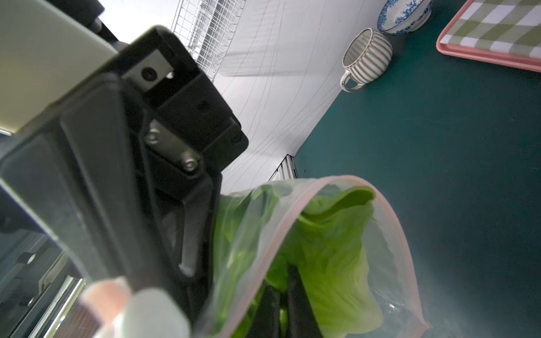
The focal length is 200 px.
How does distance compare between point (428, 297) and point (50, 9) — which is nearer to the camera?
point (50, 9)

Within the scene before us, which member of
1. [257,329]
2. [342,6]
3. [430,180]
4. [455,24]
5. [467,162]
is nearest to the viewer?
[257,329]

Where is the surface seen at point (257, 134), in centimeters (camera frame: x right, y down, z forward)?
(-4.2, -11.2, 67.7)

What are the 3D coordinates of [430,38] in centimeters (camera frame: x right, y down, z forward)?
(31.1, -23.5, 36.2)

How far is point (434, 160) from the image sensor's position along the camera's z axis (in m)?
0.282

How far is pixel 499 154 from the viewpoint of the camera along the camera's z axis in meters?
0.222

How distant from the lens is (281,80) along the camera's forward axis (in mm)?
575

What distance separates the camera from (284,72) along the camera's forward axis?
1.846ft

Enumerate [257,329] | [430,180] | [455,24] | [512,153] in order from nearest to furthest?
[257,329]
[512,153]
[430,180]
[455,24]

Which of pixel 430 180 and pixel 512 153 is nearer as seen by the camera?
pixel 512 153

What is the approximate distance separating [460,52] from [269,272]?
42.4cm

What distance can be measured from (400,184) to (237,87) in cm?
48.2

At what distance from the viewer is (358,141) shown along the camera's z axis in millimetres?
434

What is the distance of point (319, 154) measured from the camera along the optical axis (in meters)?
0.548

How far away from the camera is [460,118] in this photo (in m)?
0.271

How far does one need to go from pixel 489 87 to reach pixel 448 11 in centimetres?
20.3

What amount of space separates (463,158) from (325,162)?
28.3 centimetres

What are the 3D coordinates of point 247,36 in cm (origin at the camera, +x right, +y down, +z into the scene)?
(-5.9, -32.2, 51.0)

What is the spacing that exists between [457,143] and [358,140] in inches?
7.33

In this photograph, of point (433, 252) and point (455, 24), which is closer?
point (433, 252)

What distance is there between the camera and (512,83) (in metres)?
0.233

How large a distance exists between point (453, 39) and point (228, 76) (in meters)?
0.497

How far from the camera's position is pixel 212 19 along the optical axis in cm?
48.0
